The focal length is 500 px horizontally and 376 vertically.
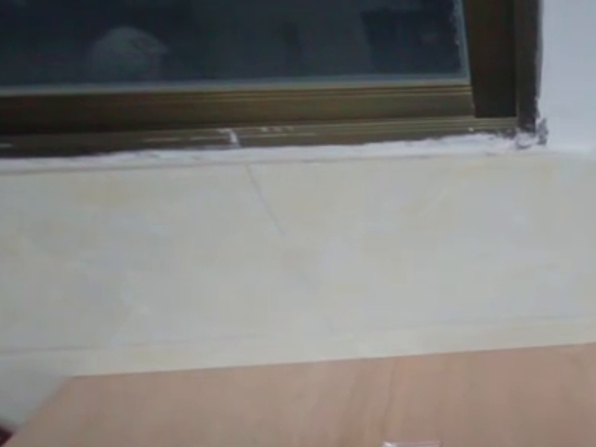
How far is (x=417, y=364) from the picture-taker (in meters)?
0.702

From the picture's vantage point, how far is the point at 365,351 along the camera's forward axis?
735mm

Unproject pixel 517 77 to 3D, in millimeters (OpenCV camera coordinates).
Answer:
(202, -187, 512)

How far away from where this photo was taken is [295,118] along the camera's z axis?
59.5 centimetres

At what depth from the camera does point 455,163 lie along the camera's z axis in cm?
56.1

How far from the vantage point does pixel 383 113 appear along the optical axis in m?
0.571

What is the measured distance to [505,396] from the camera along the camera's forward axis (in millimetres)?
576

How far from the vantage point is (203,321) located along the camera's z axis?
0.766m

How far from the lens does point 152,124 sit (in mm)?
645

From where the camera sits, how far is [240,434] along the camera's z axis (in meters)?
0.647
